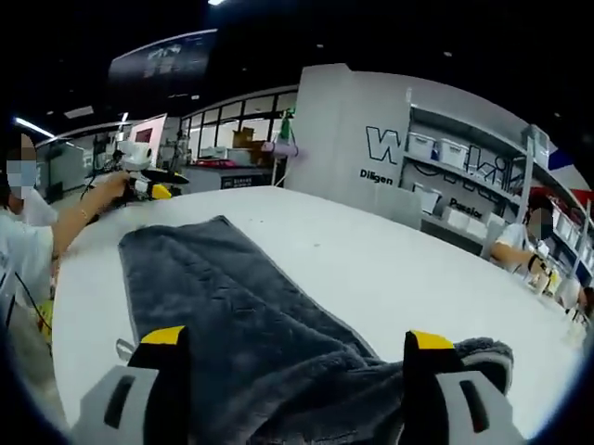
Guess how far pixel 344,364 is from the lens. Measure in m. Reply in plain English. Pixel 344,364 lies at roughly 0.146 m from the camera.
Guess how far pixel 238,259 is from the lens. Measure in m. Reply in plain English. Pixel 238,259 lies at roughly 0.346 m from the camera.
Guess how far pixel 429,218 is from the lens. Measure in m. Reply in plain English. Pixel 429,218 lies at roughly 1.677 m from the camera.
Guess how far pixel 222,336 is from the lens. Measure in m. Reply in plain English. Pixel 222,336 lies at roughly 0.188 m from the camera.
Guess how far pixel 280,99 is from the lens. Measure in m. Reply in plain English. Pixel 280,99 lies at roughly 3.290 m from the camera.
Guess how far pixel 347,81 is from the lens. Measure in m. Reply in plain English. Pixel 347,81 lies at roughly 2.119 m from the camera.
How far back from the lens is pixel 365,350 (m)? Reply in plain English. The range from the camera to pixel 365,350 is 0.203 m.
